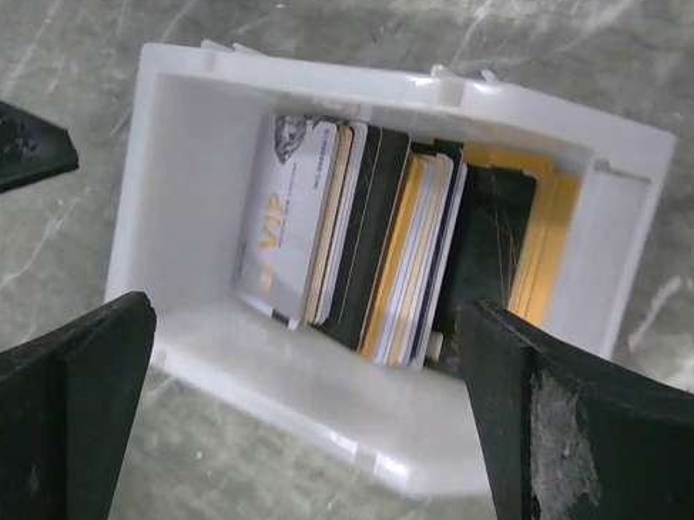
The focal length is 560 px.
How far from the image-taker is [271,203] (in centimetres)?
25.5

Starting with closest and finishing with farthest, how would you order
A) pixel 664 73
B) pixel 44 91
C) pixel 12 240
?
1. pixel 664 73
2. pixel 44 91
3. pixel 12 240

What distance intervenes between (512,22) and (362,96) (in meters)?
0.093

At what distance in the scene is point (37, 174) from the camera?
199 mm

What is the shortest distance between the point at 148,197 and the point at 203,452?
16.4 centimetres

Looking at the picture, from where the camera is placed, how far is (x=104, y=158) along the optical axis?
332 mm

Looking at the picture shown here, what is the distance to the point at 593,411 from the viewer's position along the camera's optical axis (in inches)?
3.01

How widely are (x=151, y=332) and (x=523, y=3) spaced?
183 millimetres

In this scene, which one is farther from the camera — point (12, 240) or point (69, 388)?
point (12, 240)

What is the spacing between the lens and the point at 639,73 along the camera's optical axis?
201 mm

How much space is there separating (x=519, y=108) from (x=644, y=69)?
0.275 ft

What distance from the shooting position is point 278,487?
288 mm

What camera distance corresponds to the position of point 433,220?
0.219 meters

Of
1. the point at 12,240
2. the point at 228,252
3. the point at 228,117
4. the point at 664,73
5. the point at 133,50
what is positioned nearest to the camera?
the point at 664,73

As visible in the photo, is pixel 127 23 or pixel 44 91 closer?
pixel 127 23

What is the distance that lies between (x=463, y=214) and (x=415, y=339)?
0.054 m

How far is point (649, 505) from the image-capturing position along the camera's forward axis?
0.212 feet

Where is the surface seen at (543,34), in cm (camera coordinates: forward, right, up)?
(21.4, 7.6, 8.7)

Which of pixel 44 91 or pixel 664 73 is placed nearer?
pixel 664 73

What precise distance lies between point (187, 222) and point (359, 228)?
71 millimetres

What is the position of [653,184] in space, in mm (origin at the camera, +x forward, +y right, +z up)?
(172, 93, 23)

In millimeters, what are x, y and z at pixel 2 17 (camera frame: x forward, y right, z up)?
(371, -240, 169)

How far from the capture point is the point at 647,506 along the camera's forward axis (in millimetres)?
65
